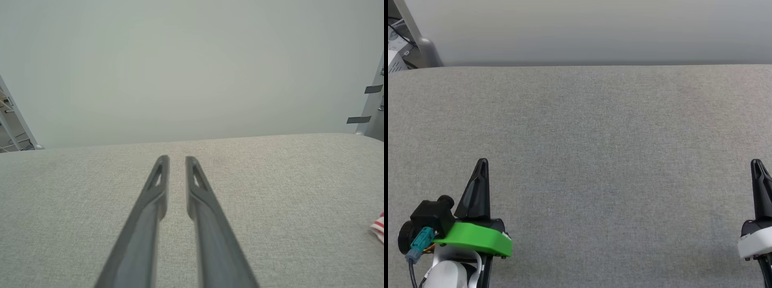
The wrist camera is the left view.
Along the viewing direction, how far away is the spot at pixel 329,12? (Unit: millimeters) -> 488
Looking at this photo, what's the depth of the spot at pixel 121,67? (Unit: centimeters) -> 57.7
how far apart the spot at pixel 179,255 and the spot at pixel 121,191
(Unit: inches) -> 5.5
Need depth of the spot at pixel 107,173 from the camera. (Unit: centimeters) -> 34.3
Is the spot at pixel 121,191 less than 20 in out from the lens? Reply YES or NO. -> YES
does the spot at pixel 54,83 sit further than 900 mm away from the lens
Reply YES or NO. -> NO
